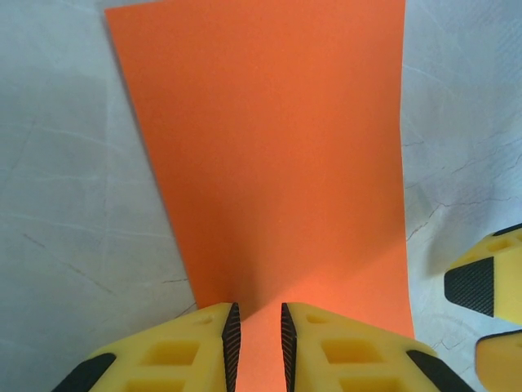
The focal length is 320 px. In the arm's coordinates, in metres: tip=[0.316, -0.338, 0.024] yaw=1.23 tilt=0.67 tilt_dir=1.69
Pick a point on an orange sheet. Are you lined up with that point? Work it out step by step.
Orange sheet: pixel (265, 100)
Going straight down, the gripper lands at: (249, 311)
Offset right in the picture ~ 0.005 m
Offset up in the picture ~ 0.061 m
Picture right, in the arm's axes = (cos(yaw), sin(yaw)) = (cos(1.23), sin(1.23)) = (0.334, 0.942)
Picture up, in the arm's axes = (-sin(yaw), cos(yaw)) = (-0.942, 0.334)
Move = offset right * picture right + offset up * picture up = 0.005 * (0.334, 0.942) + 0.061 * (-0.942, 0.334) = (-0.056, 0.025) m
Goal = tip + move = (0.316, -0.338) + (-0.056, 0.025) = (0.260, -0.313) m
Length of the move = sqrt((-0.056)**2 + 0.025**2) = 0.061 m
Lined up (within 0.02 m)? 0.061 >= 0.02, so no
